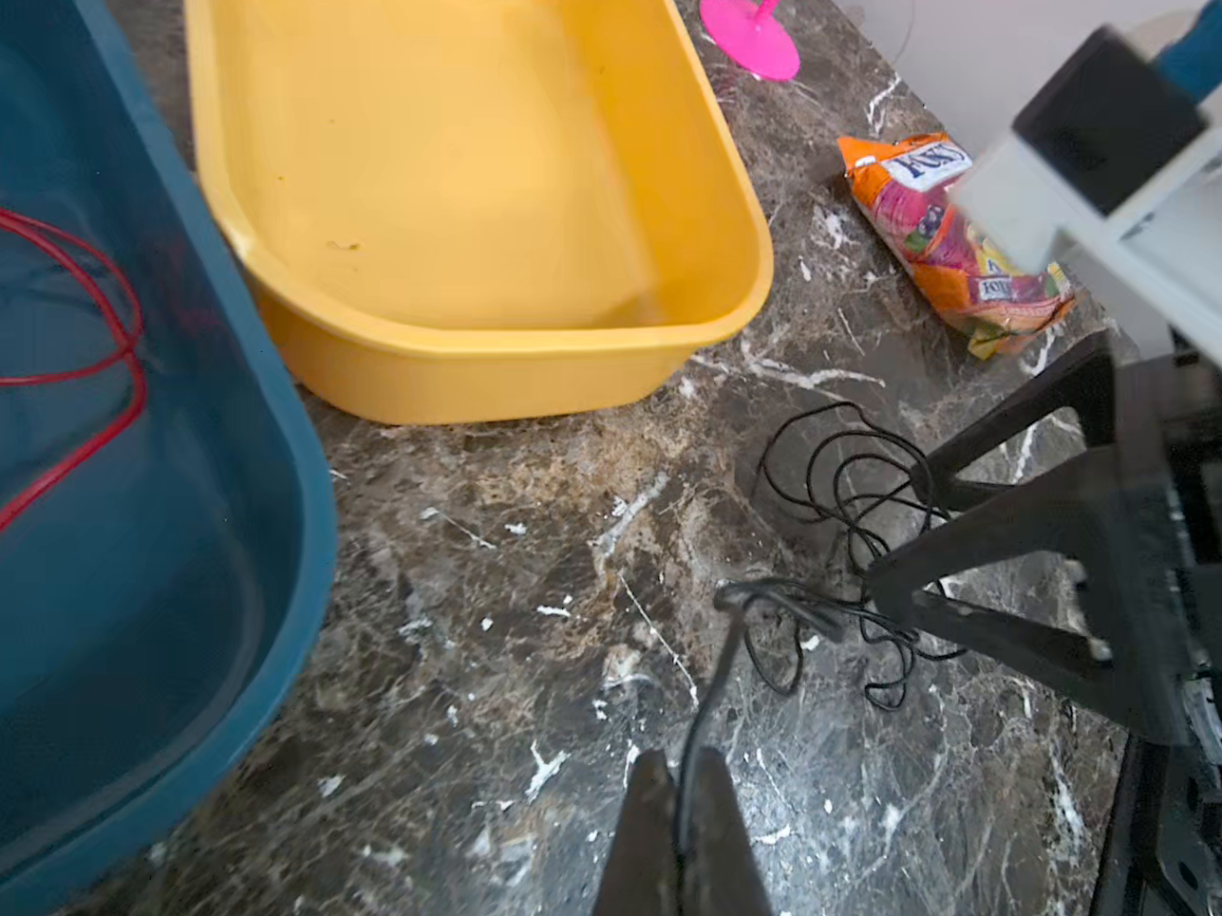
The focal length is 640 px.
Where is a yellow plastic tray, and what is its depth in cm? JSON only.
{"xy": [478, 188], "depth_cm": 25.4}
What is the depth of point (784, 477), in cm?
26.6
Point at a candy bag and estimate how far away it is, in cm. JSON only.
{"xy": [997, 302], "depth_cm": 35.1}
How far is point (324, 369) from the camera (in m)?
0.166
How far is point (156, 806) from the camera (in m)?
0.094
